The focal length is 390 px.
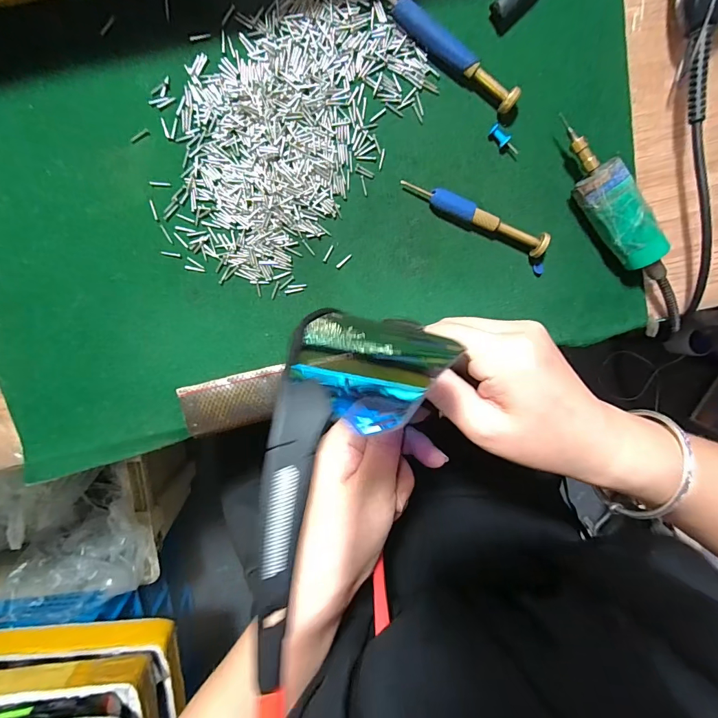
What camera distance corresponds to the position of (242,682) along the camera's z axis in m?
0.232

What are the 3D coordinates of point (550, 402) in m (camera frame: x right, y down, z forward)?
(0.086, 0.020, 0.174)

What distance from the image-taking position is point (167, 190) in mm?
235

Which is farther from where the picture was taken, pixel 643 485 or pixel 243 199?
pixel 243 199

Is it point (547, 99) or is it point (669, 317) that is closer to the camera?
point (547, 99)

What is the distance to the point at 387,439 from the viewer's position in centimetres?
22.9

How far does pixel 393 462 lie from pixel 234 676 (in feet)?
0.526

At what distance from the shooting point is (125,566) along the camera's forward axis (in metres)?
0.750

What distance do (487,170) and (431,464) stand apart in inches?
7.38

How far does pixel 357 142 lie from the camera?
9.25 inches

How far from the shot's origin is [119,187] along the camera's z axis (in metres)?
0.232

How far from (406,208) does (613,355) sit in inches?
43.74

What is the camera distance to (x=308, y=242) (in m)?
0.244

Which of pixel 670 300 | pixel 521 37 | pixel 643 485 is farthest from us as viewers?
pixel 670 300

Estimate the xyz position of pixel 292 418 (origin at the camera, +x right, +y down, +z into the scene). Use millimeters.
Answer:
(-18, 16, 103)

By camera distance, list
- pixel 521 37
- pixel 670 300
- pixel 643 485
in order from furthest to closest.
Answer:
1. pixel 670 300
2. pixel 521 37
3. pixel 643 485

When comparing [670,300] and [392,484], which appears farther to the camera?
[670,300]

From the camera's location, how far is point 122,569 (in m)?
0.750

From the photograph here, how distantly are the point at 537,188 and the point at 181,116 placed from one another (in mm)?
223

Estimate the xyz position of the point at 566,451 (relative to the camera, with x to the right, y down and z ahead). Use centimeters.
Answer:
(9.8, 4.4, 18.4)

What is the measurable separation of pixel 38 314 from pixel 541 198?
0.322m

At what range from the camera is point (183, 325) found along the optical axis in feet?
0.815

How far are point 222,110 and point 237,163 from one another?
0.030m
